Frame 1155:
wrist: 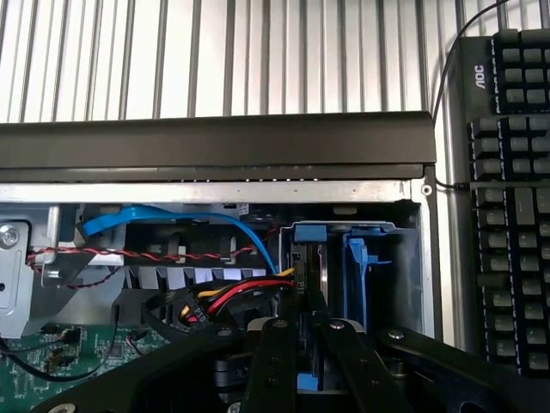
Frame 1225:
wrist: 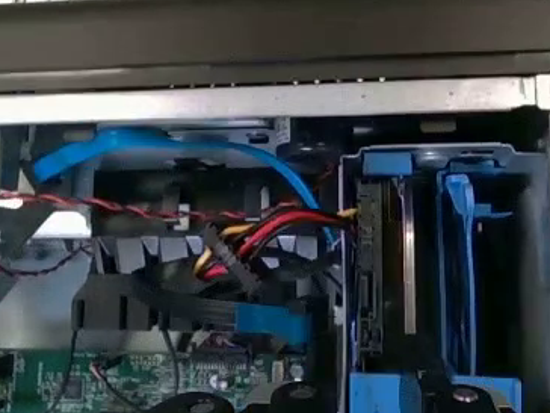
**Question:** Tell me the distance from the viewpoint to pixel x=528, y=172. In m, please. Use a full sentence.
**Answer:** From the viewpoint of this photo, pixel x=528, y=172 is 0.21 m away.

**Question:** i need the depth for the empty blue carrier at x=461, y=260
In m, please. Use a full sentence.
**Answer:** The distance from the camera to the empty blue carrier at x=461, y=260 is 0.23 m.

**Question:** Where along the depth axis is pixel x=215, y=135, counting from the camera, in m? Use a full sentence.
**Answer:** Pixel x=215, y=135 appears at a camera distance of 0.23 m.

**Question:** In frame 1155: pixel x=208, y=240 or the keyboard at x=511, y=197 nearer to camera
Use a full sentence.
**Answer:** Looking at pixel x=208, y=240 and the keyboard at x=511, y=197, what sits nearer the lens is pixel x=208, y=240.

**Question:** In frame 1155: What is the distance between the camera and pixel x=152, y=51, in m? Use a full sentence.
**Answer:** Pixel x=152, y=51 lies at roughly 0.39 m from the camera.

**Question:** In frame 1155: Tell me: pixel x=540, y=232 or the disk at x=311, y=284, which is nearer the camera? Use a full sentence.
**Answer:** Between pixel x=540, y=232 and the disk at x=311, y=284, the one more in the foreground is the disk at x=311, y=284.

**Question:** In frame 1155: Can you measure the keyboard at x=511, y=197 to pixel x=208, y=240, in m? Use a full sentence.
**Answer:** A string stretched from the keyboard at x=511, y=197 to pixel x=208, y=240 would measure 0.26 m.

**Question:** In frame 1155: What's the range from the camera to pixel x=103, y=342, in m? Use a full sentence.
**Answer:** The image puts pixel x=103, y=342 at a depth of 0.32 m.

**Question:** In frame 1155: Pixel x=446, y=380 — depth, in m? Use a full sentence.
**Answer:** The estimated depth of pixel x=446, y=380 from the camera is 0.09 m.

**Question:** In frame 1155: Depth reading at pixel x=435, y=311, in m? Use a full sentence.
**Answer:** The range from the camera to pixel x=435, y=311 is 0.16 m.

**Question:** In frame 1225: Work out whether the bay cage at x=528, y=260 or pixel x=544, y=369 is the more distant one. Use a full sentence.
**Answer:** Between the bay cage at x=528, y=260 and pixel x=544, y=369, the object deeper in the scene is the bay cage at x=528, y=260.

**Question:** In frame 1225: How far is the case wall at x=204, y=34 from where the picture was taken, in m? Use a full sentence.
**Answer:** Measured from the camera, the case wall at x=204, y=34 is 0.20 m away.

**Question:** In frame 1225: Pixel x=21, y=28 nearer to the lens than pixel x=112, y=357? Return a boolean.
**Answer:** True

